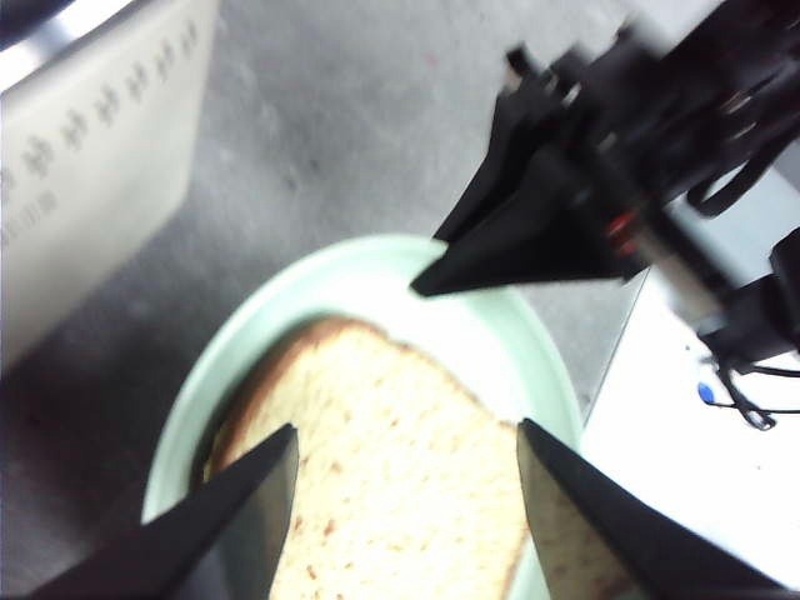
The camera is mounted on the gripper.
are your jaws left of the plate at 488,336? yes
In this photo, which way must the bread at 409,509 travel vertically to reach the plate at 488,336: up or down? up
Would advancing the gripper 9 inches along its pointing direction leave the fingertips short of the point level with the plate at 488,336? no
